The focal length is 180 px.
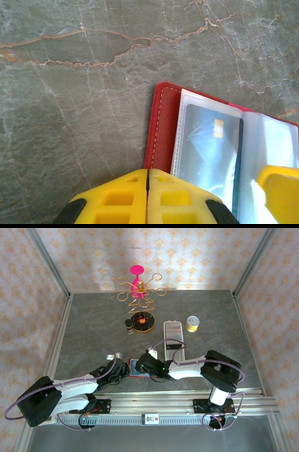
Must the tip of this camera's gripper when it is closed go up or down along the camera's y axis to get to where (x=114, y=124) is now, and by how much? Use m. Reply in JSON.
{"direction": "up", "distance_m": 0.029}

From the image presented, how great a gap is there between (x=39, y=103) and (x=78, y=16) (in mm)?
45

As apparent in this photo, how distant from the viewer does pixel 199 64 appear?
12.3 centimetres

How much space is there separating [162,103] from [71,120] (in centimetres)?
4.7

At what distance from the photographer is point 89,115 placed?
0.277 feet

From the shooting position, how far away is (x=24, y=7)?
2.96 inches

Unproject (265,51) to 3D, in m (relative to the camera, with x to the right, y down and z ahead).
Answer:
(0.108, -0.055, 0.166)

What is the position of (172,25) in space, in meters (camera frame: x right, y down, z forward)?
(0.016, -0.054, 0.114)

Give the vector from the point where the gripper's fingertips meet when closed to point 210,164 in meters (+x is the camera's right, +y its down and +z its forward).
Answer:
(0.036, -0.004, 0.014)

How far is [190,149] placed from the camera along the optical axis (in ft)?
0.333

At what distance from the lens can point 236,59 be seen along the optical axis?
14.3 centimetres

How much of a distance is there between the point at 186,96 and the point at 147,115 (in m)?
0.024

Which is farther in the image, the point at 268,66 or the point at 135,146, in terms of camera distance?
the point at 268,66

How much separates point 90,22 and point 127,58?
0.024 meters

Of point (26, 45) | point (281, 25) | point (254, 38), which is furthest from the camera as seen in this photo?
point (281, 25)

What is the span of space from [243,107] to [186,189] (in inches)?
3.91

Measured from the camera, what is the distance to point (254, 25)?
6.35 inches

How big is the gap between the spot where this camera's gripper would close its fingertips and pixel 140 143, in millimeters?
19

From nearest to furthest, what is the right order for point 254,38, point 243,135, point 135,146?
point 135,146 < point 243,135 < point 254,38

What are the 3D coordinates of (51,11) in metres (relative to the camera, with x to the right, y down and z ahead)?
(-0.042, -0.045, 0.080)

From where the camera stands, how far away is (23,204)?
7.0 centimetres

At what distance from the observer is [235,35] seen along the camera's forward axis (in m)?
0.146

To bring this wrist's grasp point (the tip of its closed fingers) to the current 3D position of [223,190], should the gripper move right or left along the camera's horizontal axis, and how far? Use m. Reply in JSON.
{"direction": "right", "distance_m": 0.046}

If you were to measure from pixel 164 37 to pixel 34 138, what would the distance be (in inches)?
3.43

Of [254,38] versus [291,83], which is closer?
[254,38]

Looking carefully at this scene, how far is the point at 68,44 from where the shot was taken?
0.083 meters
